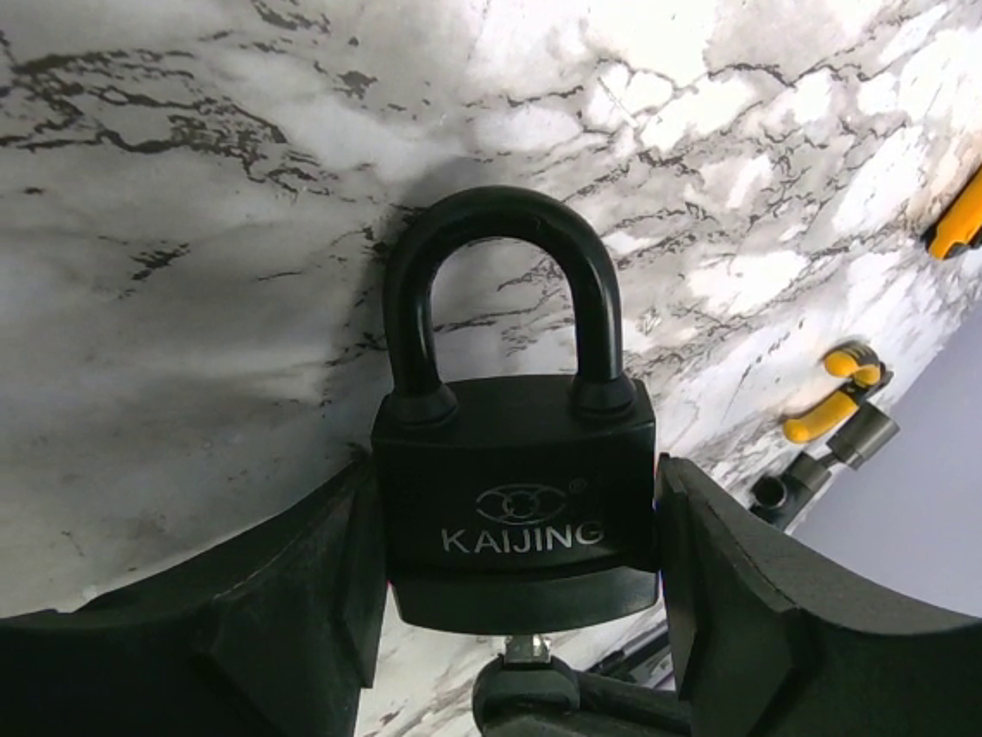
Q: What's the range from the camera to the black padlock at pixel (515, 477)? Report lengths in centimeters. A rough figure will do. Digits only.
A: 12
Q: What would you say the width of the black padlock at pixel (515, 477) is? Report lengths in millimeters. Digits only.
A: 50
